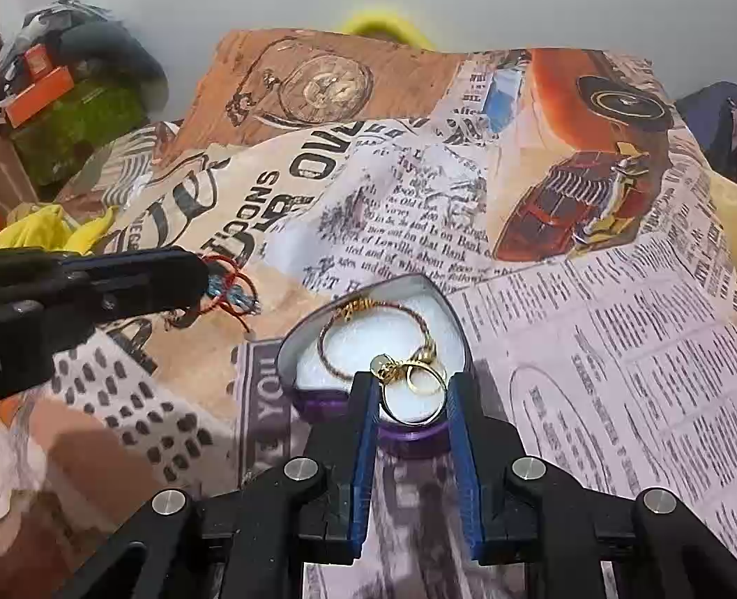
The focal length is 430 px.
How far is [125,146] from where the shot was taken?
988 millimetres

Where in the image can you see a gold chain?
(344, 319)

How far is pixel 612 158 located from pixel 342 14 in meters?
1.163

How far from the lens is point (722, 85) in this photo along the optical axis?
0.852m

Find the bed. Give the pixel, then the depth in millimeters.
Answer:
(629, 336), 216 millimeters

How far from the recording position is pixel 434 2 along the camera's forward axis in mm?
1092

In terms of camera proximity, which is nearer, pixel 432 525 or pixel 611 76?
pixel 432 525

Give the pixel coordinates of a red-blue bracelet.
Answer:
[231,295]

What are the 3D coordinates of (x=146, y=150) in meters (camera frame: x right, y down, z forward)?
(-0.569, -0.365, 0.942)

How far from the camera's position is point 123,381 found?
0.228m

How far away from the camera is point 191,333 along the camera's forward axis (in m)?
0.257

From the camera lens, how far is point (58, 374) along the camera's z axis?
216 mm

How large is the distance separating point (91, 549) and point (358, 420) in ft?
0.541

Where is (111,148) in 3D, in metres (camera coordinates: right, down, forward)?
(-0.740, -0.415, 1.014)

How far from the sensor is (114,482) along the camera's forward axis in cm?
17.7

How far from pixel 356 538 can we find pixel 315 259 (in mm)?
244

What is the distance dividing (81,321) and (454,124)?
448 millimetres

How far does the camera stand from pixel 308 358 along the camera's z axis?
0.764 ft

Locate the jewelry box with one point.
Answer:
(308, 340)

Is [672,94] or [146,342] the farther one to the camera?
[672,94]
